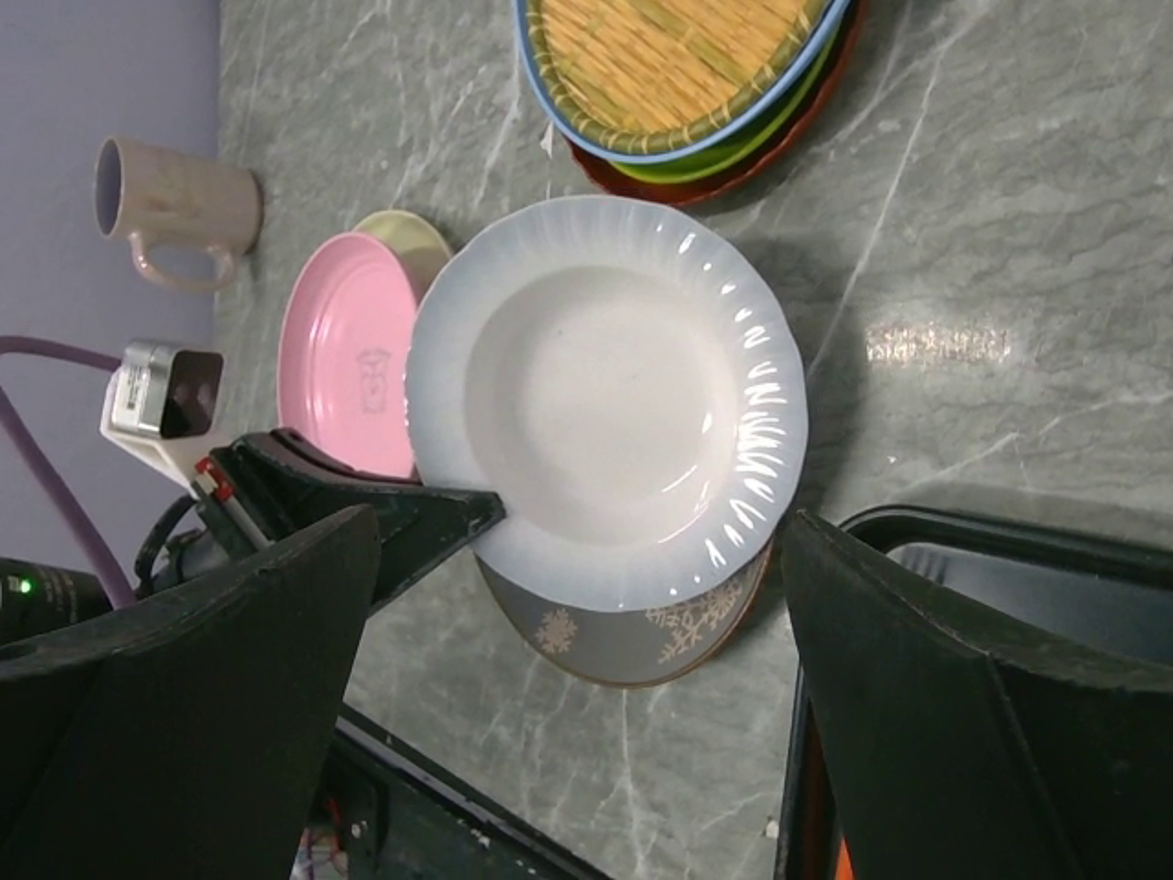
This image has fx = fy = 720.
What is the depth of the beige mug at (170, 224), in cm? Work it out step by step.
True size ~ 11.5 cm
Endpoints: (156, 280), (188, 156)
Size in the image = sqrt((188 - 156)**2 + (280 - 156)**2) = 128 px
Depth = focal length * true size / size in the image = 720 * 11.5 / 128 = 64.7 cm
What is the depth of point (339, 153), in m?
0.582
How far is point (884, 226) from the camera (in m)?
0.294
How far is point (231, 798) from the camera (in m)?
0.093
